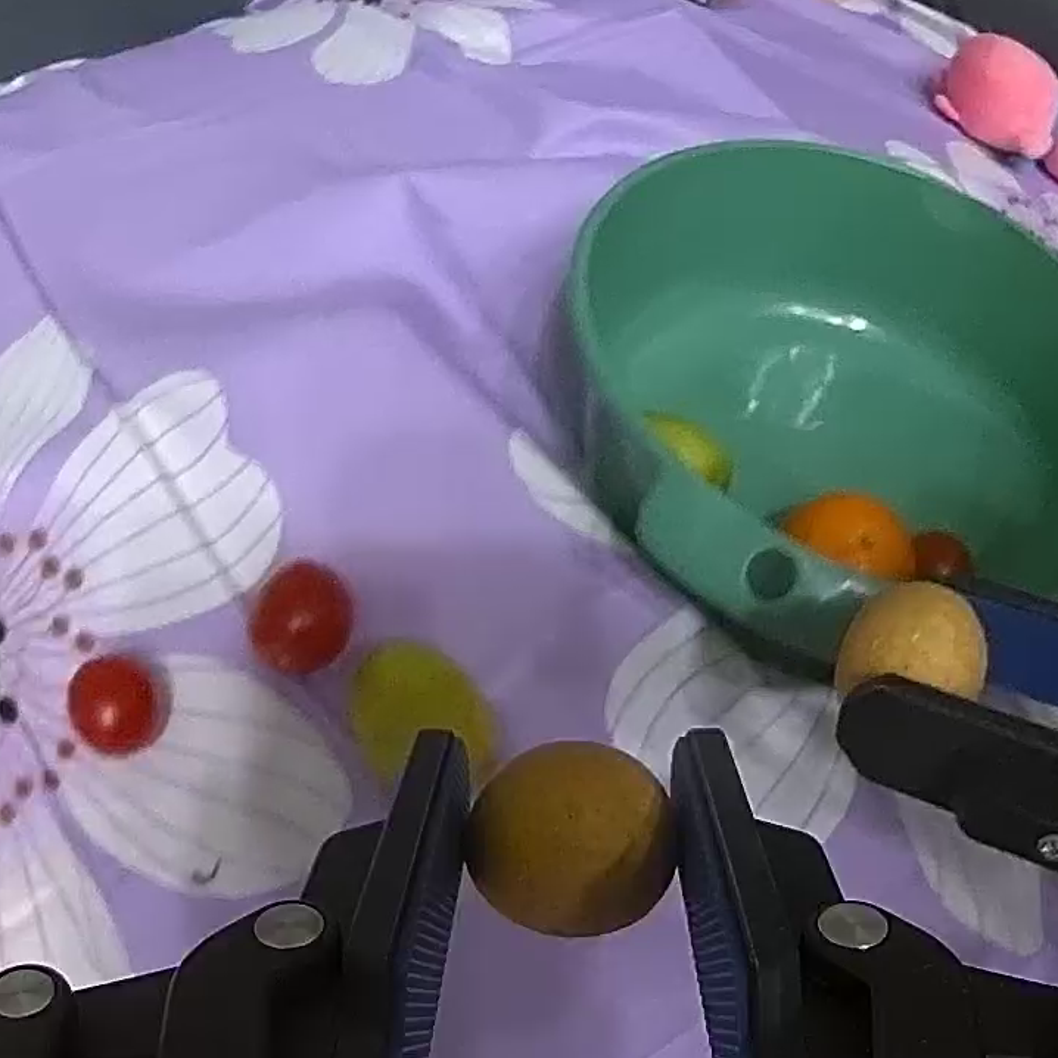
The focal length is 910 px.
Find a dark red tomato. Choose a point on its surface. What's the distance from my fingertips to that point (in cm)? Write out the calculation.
Where the fingertips would meet: at (577, 758), depth ≈ 13.1 cm
Dark red tomato: at (299, 625), depth ≈ 23.3 cm
Ahead = object depth − fingertip depth = 23.3 − 13.1 = 10.2 cm
Right of the fingertips ≈ -7.4 cm
Down from the fingertips ≈ -0.7 cm
Total distance = √(ahead² + right² + down²) = √(10.2² + (-7.4)² + (-0.7)²) = 12.6 cm
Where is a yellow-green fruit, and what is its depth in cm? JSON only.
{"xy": [569, 837], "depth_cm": 10.3}
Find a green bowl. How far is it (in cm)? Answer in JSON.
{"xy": [815, 305], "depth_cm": 35.2}
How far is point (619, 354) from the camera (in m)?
0.313
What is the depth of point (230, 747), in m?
0.231
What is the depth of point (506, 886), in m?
0.105
